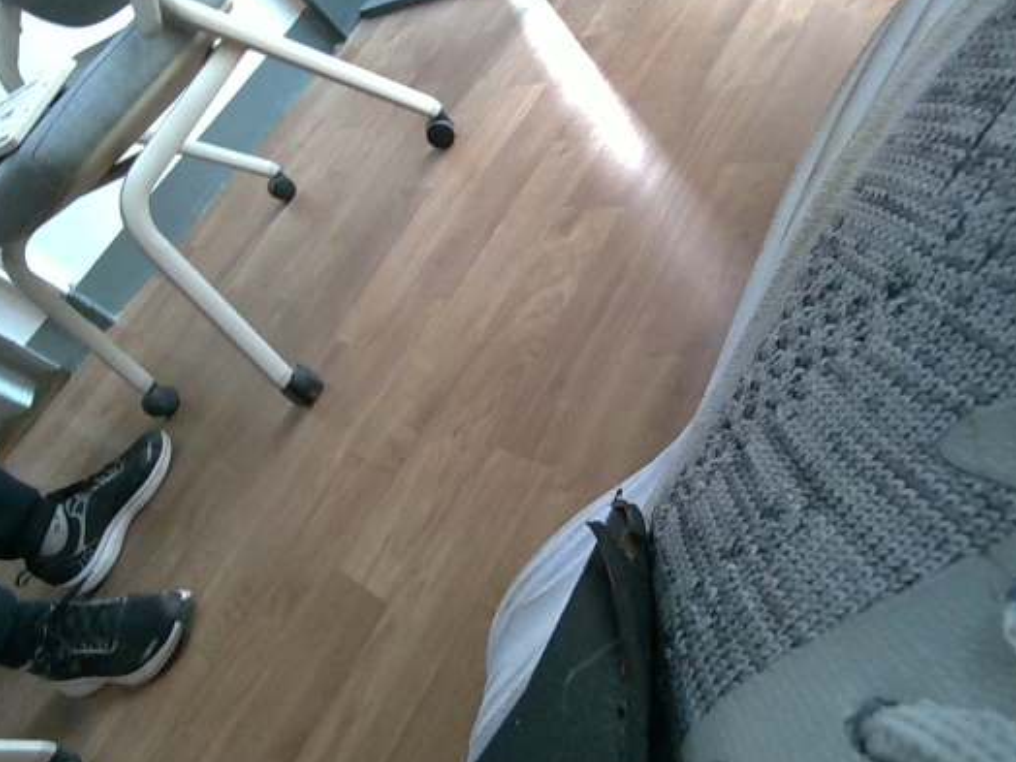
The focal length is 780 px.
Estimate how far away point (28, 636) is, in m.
1.015
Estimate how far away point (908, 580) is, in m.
0.064
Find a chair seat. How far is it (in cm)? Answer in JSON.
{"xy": [136, 76], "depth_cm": 90.7}
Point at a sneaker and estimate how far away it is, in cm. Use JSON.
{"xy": [119, 640], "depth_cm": 93.1}
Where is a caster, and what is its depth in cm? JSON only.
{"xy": [303, 388], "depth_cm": 107.5}
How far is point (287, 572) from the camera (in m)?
0.903
